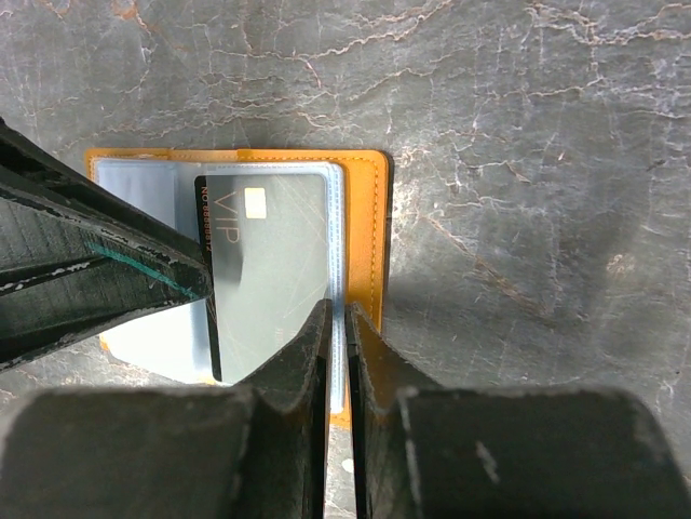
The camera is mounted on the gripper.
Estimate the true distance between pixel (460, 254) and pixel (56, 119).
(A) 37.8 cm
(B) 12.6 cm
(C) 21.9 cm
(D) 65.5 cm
C
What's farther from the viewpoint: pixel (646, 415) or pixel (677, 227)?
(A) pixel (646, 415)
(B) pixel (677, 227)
B
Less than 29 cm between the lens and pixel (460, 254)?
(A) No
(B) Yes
B
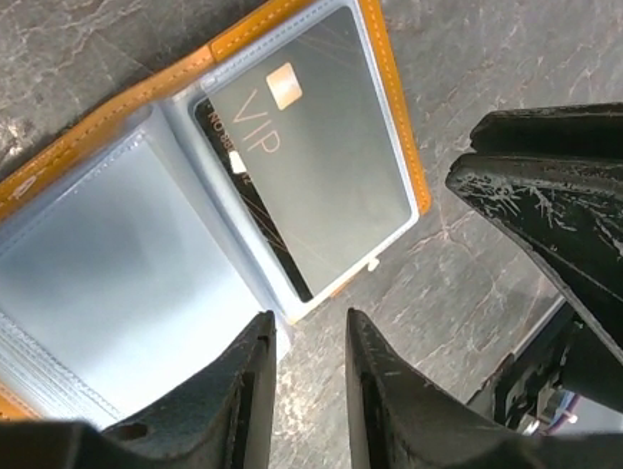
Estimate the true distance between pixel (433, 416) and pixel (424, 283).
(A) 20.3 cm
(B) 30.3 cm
A
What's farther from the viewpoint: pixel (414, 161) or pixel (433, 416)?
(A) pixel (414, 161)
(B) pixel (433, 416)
A
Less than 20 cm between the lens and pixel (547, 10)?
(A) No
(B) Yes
A
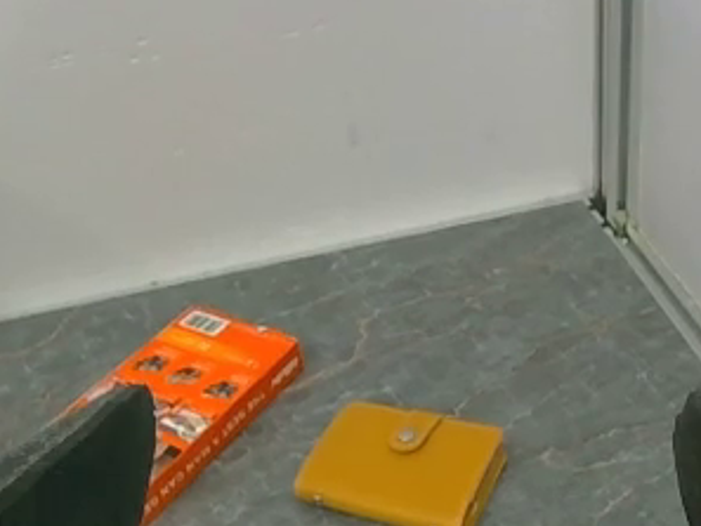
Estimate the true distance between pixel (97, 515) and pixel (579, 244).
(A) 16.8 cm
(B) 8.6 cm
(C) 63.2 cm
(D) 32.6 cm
C
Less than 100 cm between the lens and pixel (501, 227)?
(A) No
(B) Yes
B
